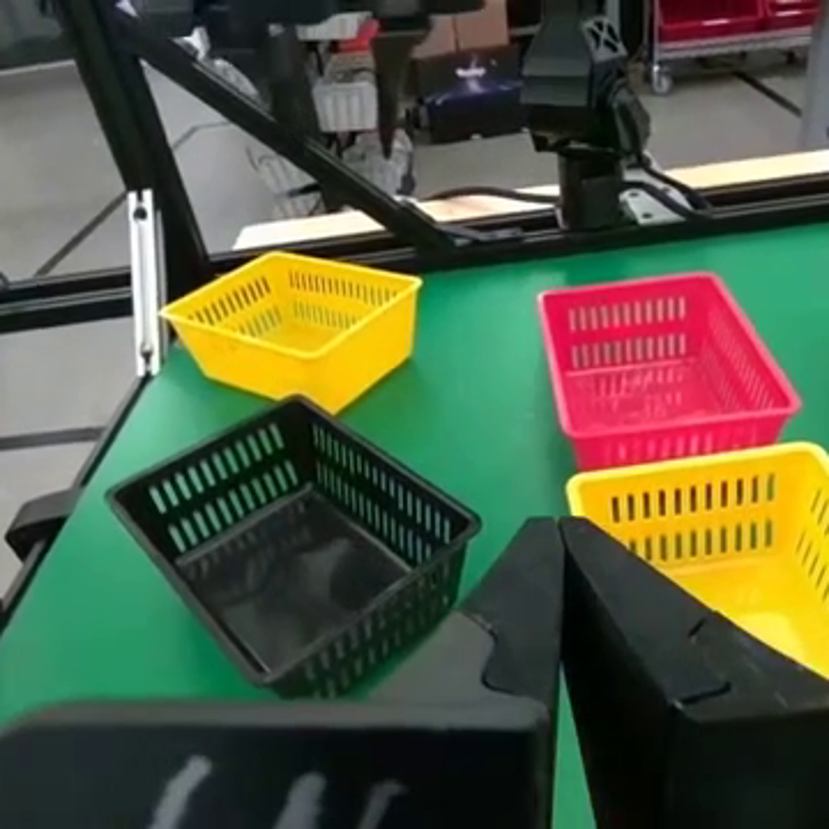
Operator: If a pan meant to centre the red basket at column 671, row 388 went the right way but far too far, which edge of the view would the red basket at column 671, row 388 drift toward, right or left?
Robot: left
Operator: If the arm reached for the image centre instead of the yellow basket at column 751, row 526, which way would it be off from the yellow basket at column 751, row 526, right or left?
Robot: left
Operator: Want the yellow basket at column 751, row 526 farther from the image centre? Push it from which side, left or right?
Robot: left
